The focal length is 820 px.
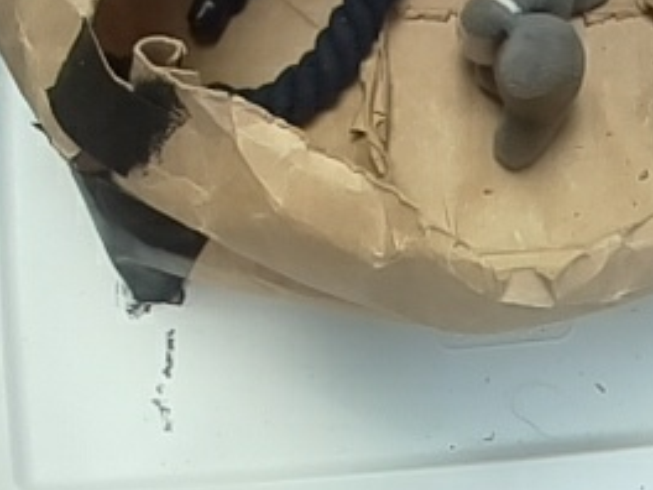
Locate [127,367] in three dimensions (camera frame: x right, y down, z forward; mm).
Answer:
(-73, 44, 304)

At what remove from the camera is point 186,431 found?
0.972ft

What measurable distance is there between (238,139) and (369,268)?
3.9 centimetres

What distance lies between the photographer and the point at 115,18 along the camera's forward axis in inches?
12.46

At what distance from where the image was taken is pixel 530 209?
0.290 metres

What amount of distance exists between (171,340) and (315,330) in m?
0.053

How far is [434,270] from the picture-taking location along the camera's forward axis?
0.165 meters

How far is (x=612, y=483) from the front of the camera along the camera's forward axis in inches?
10.61

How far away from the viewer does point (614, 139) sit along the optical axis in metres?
0.290

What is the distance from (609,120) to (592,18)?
0.128ft

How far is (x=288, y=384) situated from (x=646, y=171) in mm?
150

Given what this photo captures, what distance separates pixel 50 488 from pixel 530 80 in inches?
8.61

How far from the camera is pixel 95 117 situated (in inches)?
7.43

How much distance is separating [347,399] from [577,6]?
16.5cm

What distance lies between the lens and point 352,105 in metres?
0.299

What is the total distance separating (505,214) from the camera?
29.0 centimetres

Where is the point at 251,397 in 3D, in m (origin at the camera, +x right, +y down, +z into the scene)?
(-0.028, 0.054, 0.295)

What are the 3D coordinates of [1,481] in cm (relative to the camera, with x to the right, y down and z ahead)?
(-11.9, 8.5, 30.2)

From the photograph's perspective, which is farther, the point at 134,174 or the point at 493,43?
the point at 493,43
